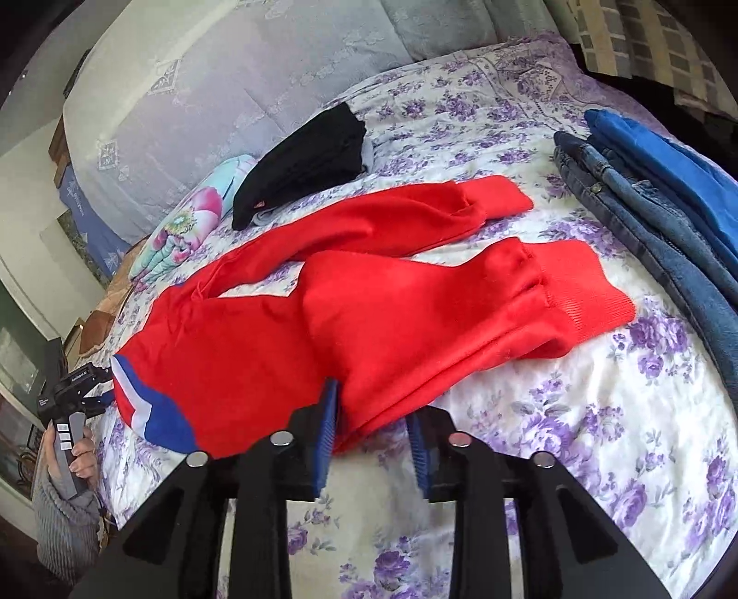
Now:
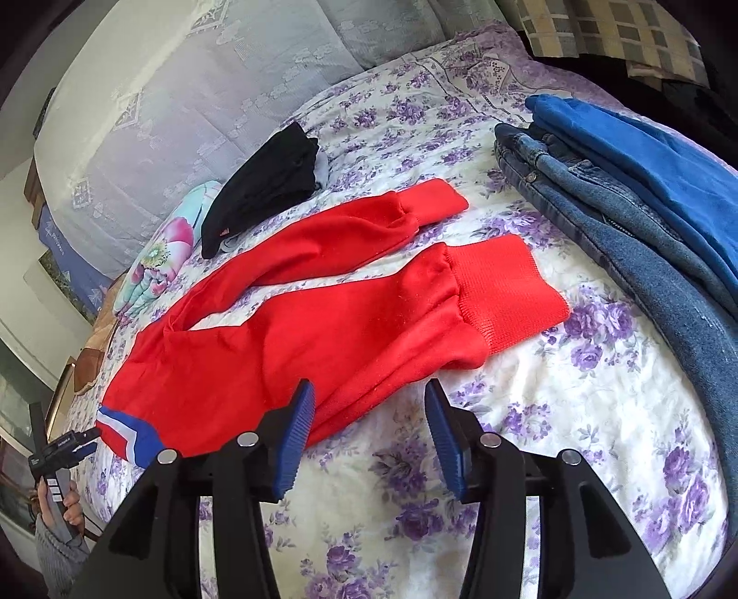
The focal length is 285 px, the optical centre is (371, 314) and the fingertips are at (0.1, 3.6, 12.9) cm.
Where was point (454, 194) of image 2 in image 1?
[518, 192]
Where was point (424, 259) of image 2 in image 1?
[503, 248]
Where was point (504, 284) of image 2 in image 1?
[583, 282]
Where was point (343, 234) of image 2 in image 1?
[400, 217]
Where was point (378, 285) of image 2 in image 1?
[444, 272]
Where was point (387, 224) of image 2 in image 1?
[452, 212]
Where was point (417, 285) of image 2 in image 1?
[501, 270]
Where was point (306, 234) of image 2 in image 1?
[357, 212]
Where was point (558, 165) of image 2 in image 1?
[622, 180]
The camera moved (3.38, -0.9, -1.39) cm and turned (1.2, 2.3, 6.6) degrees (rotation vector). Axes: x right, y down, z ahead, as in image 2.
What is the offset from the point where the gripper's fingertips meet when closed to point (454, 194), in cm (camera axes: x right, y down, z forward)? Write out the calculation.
Match in image 1: (518, 192)
Lens distortion: too large to triangulate
Depth ≈ 22.7 cm
Right of the camera ≈ 7.3 cm
Down from the camera ≈ -10.6 cm
From the fingertips = (right, down, depth) − fingertips = (7.3, -10.6, 22.7) − (0.1, 3.6, 12.9) = (7.2, -14.2, 9.8) cm
Between the fingers? no
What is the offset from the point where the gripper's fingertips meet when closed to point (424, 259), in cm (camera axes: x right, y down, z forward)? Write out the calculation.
Match in image 1: (503, 248)
Lens distortion: too large to triangulate
Depth ≈ 16.4 cm
Right of the camera = (x − centre x) × depth ÷ focal length = (424 − 371) × 16.4 ÷ 285 = 3.0 cm
Down from the camera = (y − centre y) × depth ÷ focal length = (259 − 314) × 16.4 ÷ 285 = -3.2 cm
From the fingertips = (right, down, depth) − fingertips = (3.0, -3.2, 16.4) − (0.1, 3.6, 12.9) = (2.9, -6.8, 3.5) cm
Between the fingers? no
